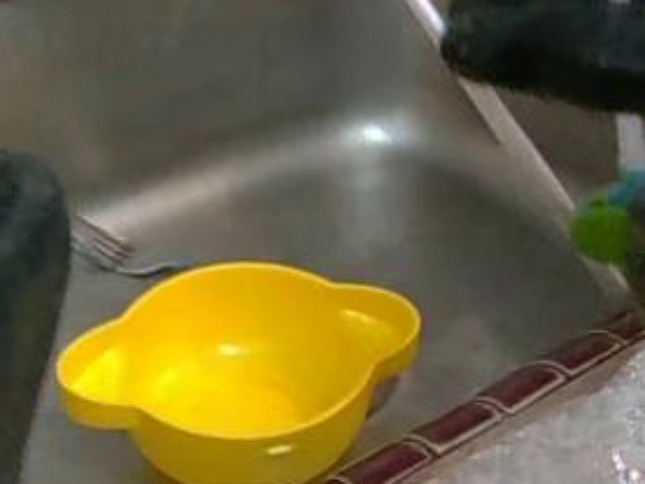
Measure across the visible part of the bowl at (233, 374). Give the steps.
Actual size ≈ 11.3 cm
Edges: (81, 338), (366, 407)
Apparent size = √((366 - 81)² + (407 - 338)²) = 293 px
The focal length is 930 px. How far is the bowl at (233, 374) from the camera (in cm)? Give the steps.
Distance = focal length · actual size / apparent size = 930 · 11.3 / 293 = 35.9 cm
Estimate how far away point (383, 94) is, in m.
0.576
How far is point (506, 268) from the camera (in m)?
0.514
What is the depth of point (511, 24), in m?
0.225
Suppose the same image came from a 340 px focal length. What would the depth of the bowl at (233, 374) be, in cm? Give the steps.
Distance = focal length · actual size / apparent size = 340 · 11.3 / 293 = 13.1 cm
